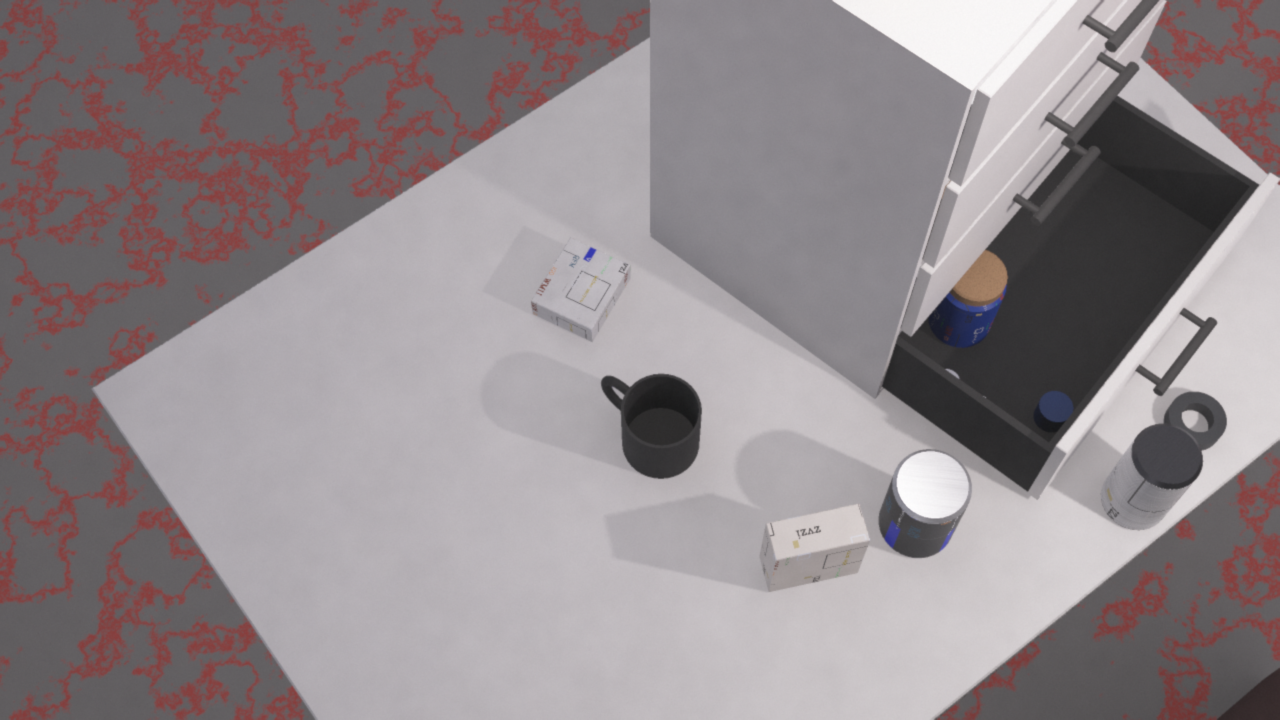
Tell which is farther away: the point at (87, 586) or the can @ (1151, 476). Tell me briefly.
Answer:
the point at (87, 586)
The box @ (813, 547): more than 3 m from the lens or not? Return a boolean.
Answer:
False
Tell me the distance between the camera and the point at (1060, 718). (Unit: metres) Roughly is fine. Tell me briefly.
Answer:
Roughly 2.5 m.
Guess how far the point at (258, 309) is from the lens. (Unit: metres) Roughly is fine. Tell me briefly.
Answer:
I'd estimate 1.7 m.
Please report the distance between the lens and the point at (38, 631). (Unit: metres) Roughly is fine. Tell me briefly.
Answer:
It's roughly 2.5 m from the lens.
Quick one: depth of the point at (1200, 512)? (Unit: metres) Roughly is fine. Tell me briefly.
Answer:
It's roughly 2.6 m from the lens.
